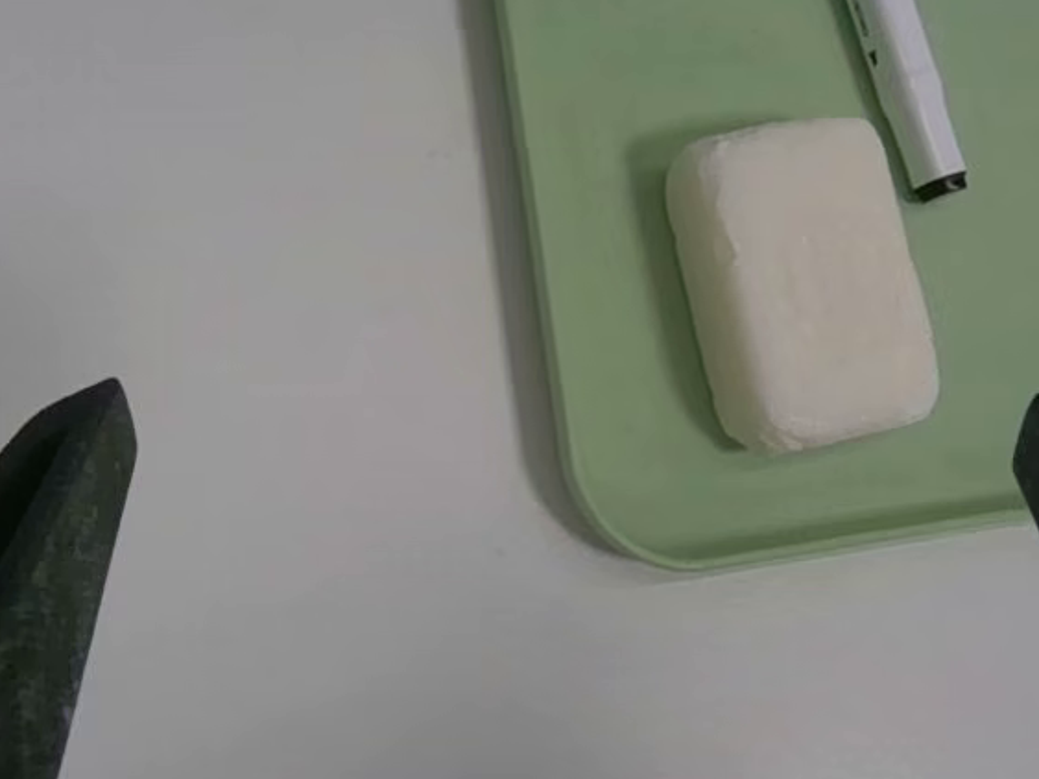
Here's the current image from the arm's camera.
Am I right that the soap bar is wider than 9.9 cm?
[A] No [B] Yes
[A] No
